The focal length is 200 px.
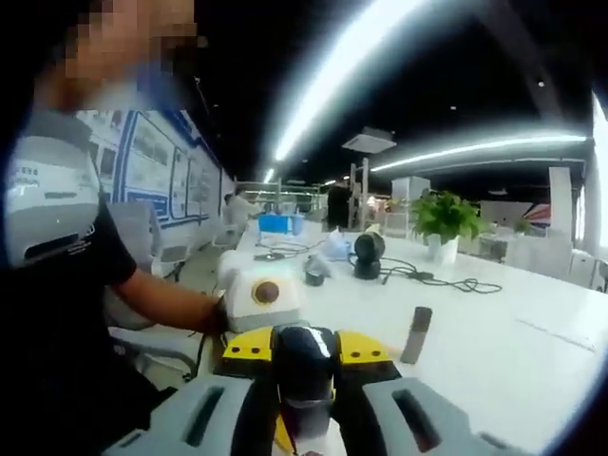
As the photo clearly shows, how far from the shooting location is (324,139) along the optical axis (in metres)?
4.20

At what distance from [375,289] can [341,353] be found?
0.46 metres

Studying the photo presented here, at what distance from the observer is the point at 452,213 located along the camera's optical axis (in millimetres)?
662

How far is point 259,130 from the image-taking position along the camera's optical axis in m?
3.77

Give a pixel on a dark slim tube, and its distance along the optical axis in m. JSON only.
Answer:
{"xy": [415, 333], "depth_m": 0.208}

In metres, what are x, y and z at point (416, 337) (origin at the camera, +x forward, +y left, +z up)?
(0.206, -0.131, -0.132)

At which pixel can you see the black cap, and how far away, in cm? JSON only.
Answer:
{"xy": [304, 355], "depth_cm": 8.2}

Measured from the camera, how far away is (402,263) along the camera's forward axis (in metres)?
0.77

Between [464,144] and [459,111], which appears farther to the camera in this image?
[464,144]

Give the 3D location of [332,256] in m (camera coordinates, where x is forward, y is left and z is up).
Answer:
(0.813, -0.079, -0.094)

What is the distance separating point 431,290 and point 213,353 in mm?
534

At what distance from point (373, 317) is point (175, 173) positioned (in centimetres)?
306.0

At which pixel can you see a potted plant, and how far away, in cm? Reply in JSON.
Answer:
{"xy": [446, 223], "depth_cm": 68.2}

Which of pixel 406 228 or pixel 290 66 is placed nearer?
pixel 290 66

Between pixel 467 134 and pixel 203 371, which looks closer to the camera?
pixel 203 371

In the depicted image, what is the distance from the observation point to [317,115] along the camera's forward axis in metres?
3.17

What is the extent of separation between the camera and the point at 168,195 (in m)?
2.16

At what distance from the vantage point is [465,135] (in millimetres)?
2631

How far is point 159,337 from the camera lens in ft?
0.97

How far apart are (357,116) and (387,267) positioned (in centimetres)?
324.8
